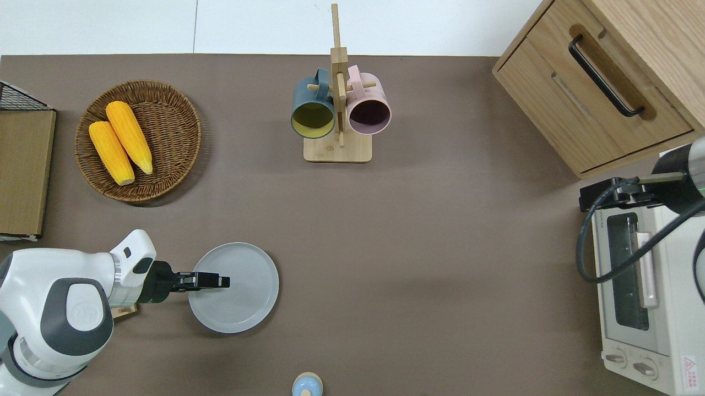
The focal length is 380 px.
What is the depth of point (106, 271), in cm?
58.4
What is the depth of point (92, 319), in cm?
51.2
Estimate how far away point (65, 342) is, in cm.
48.0
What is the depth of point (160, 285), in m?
0.653
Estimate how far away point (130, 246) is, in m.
0.617
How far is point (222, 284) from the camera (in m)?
0.755
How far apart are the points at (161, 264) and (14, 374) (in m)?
0.234
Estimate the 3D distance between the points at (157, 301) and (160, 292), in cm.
2.4
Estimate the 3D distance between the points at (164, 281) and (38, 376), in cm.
20.3
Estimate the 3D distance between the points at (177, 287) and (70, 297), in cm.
20.6
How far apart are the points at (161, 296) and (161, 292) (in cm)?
0.8
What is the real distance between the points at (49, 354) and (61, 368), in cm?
3.3
